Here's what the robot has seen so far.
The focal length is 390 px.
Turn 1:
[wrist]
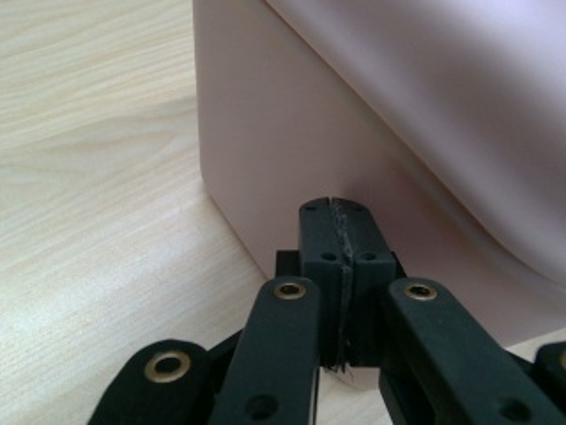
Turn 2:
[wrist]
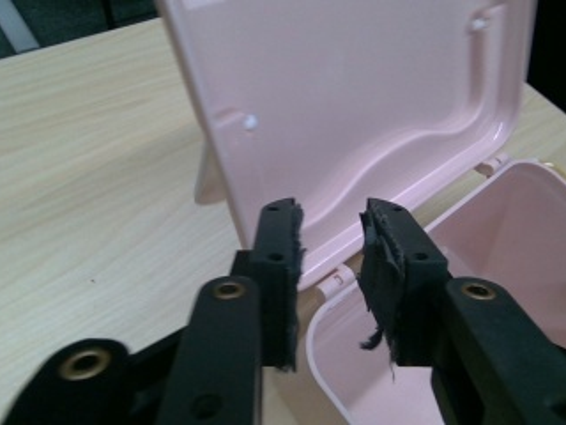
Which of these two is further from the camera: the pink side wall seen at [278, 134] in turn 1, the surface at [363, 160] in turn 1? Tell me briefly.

Probably the pink side wall seen at [278, 134] in turn 1.

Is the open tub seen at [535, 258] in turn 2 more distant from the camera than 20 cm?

Yes.

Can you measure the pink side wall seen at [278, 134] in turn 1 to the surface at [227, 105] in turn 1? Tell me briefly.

Best guess: 3.6 cm.

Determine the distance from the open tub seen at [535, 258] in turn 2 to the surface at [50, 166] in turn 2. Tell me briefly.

About 41.0 cm, straight-line.

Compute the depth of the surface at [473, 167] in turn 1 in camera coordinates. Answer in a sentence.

It's 6.9 cm away.

